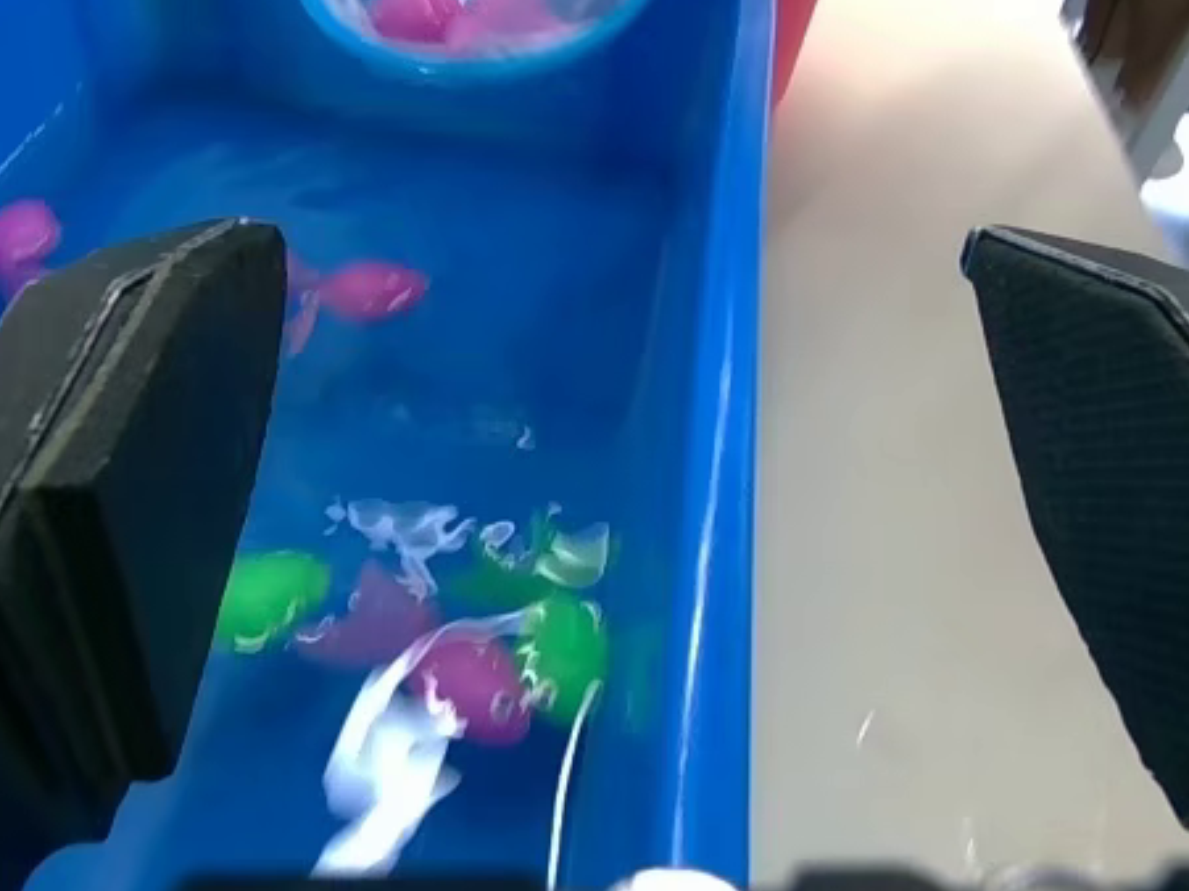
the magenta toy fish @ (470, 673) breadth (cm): 1.3
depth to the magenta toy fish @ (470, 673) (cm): 16.8
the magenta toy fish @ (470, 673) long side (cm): 2.0
